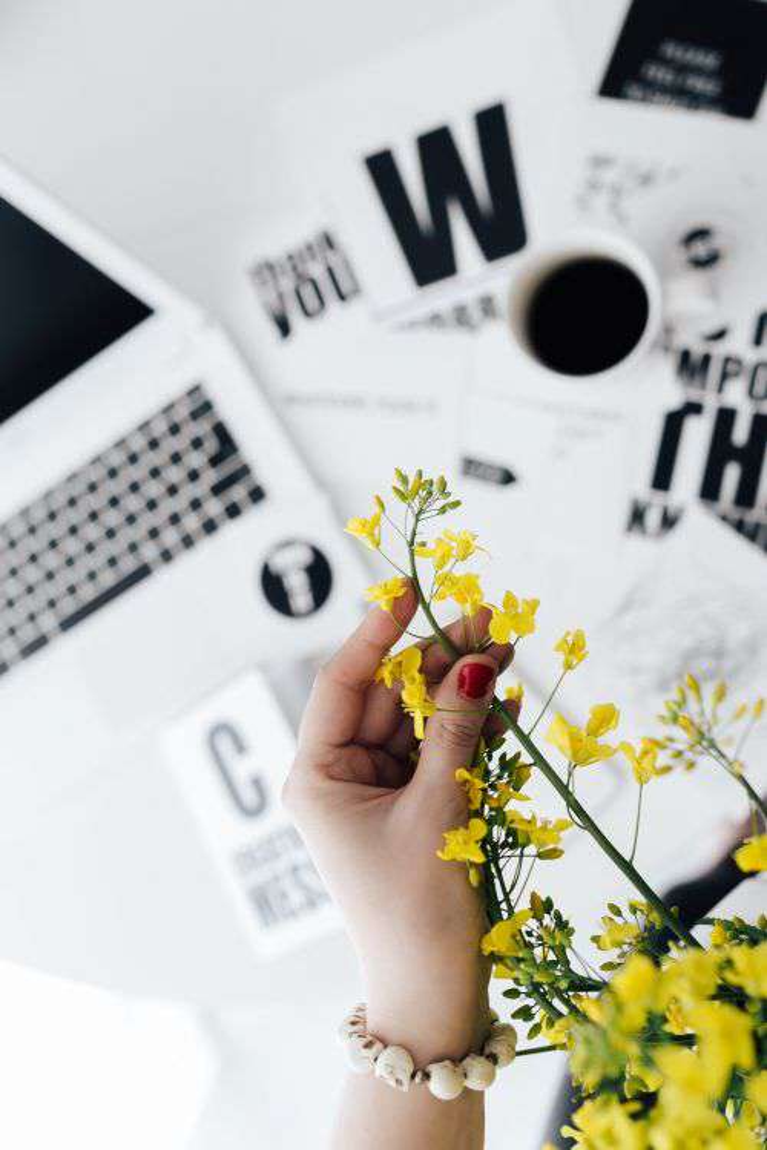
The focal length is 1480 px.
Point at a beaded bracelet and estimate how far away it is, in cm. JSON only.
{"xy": [433, 1072], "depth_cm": 63.9}
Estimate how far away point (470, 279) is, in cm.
85.4
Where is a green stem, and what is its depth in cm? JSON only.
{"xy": [556, 776], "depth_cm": 52.0}
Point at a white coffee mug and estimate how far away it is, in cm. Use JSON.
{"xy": [625, 252], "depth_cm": 77.7}
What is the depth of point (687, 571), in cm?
82.3
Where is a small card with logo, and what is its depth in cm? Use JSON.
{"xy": [249, 811], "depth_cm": 89.4}
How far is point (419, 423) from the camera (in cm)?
86.6
